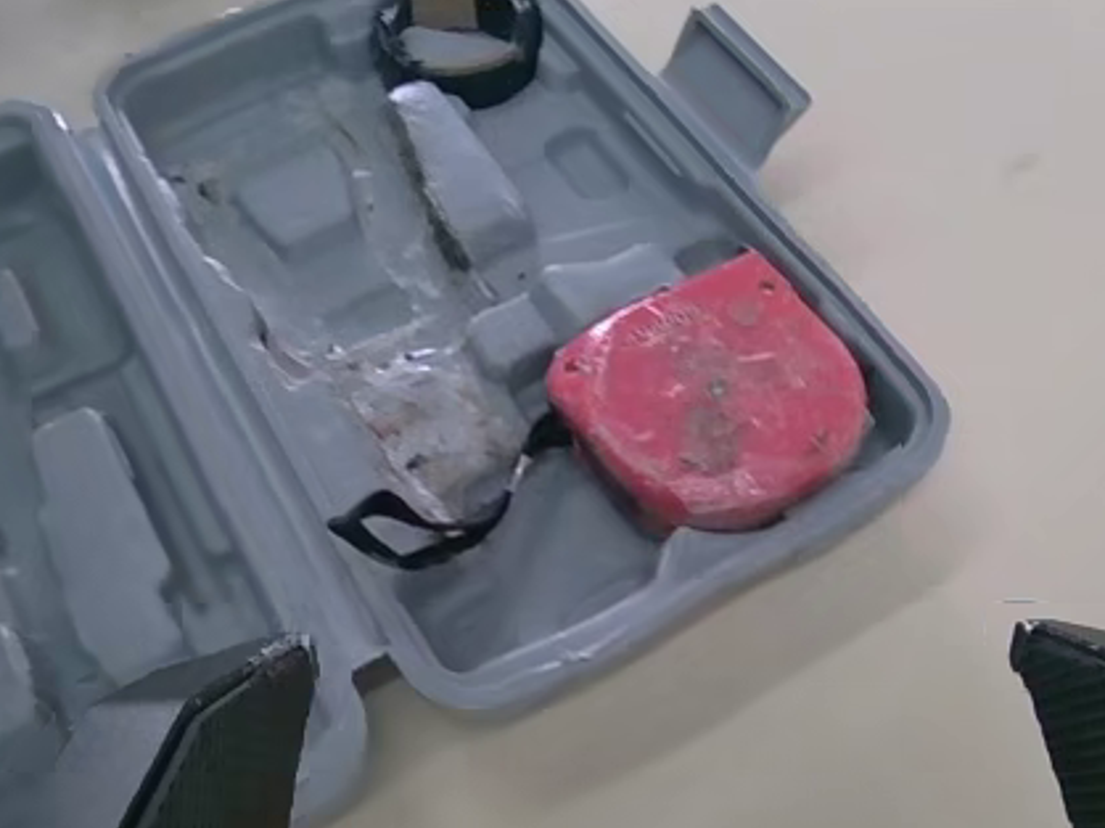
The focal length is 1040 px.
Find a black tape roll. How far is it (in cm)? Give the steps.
Pixel: (500, 11)
Endpoints: (373, 34), (539, 49)
Size in pixels = sqrt((539 - 373)**2 + (49 - 34)**2) = 167 px
Real size ~ 4.4 cm
Depth = focal length * real size / size in pixels = 1040 * 4.4 / 167 = 27.4 cm
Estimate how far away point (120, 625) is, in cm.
20.0
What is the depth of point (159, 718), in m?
0.07
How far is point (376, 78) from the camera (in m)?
0.29
